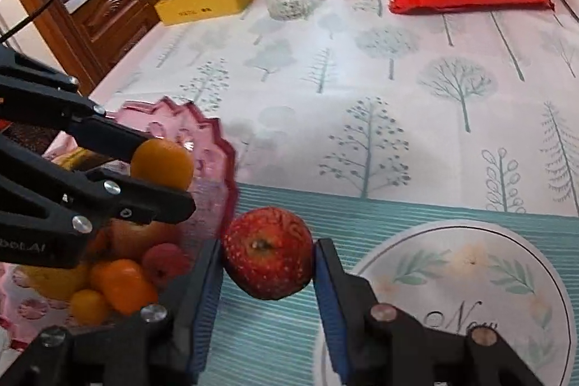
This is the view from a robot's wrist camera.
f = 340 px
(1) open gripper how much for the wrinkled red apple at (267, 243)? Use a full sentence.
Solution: The physical width of the wrinkled red apple at (267, 243) comes out to 2.9 centimetres.
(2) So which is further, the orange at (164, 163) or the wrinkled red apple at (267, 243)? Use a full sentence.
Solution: Between the wrinkled red apple at (267, 243) and the orange at (164, 163), the one that lies farther from the camera is the orange.
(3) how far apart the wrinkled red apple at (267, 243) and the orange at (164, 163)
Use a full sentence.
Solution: A string stretched from the wrinkled red apple at (267, 243) to the orange at (164, 163) would measure 7.3 centimetres.
